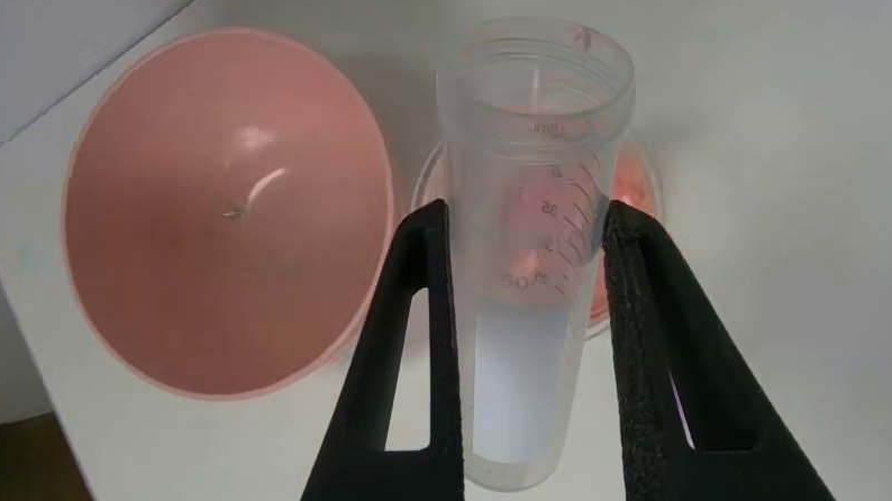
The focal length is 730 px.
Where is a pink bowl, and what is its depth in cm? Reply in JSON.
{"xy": [231, 183], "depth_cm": 35.8}
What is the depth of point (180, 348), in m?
0.318
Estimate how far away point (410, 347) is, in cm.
35.1
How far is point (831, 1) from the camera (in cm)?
31.0
